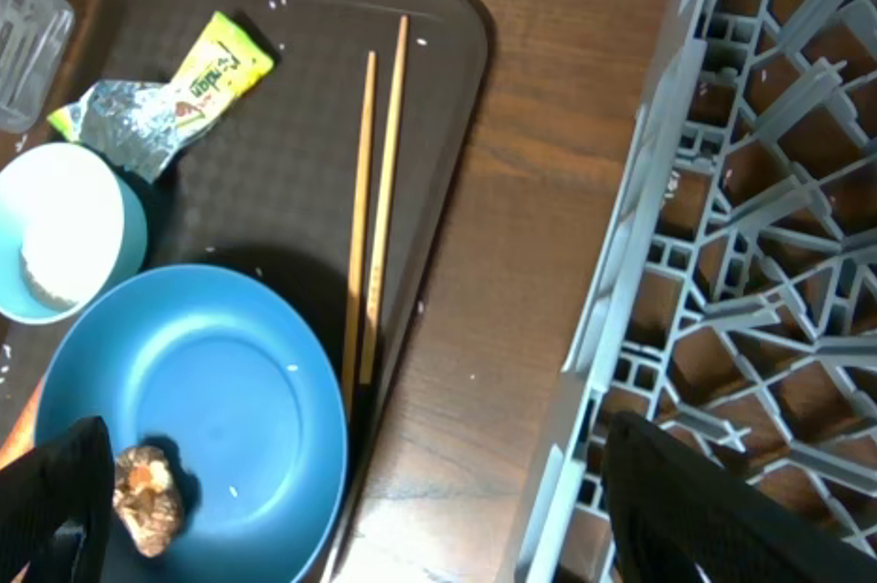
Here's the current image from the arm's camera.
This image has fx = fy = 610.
Prompt: Turn this picture through a half turn: is the black tray seen at <249, 200> then on the left or right of it?
Response: Right

Prompt: In a vertically flipped version of this photo, is the light-blue cup on the right or left?
Response: Left

